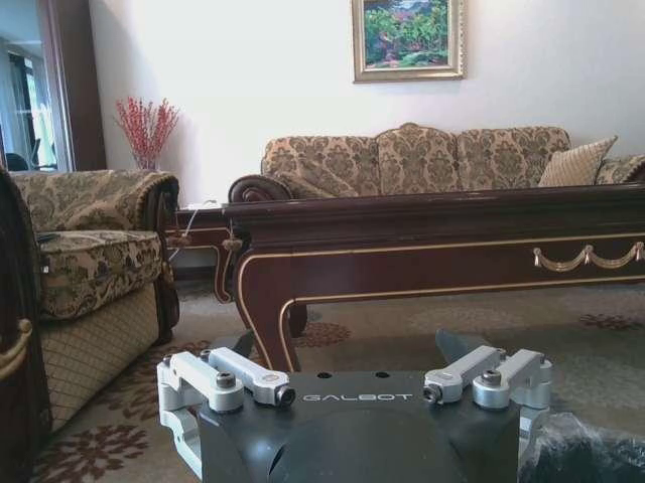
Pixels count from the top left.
From where the picture was taken, the spot at pixel (576, 32) is about 9.2 ft away.
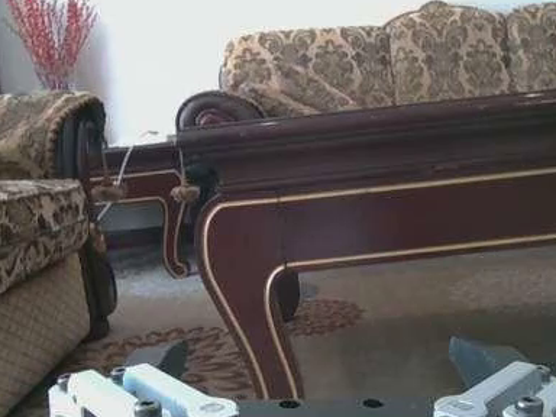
From where the picture was taken, the spot at pixel (482, 131) is about 2.4 ft away.
